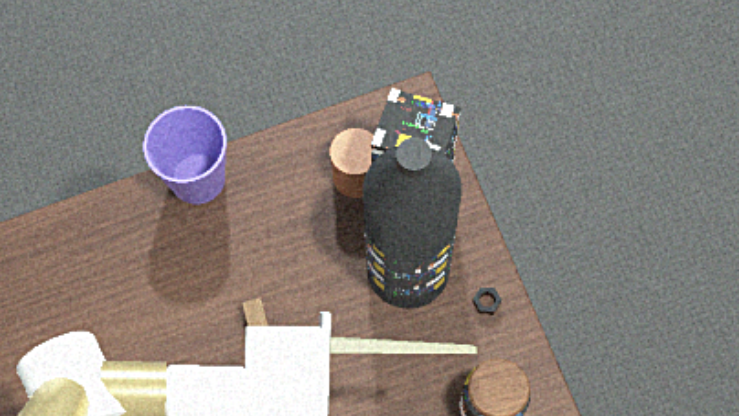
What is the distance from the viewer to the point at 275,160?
137.2 centimetres

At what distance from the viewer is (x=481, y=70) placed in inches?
83.86

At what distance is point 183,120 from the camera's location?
1308 millimetres

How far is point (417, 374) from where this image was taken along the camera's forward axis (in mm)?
1282

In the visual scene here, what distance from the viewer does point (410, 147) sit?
40.76 inches

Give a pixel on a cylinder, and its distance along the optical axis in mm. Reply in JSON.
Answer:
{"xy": [352, 160], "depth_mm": 1297}

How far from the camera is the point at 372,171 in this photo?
1100 mm

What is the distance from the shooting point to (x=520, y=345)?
129.2 centimetres
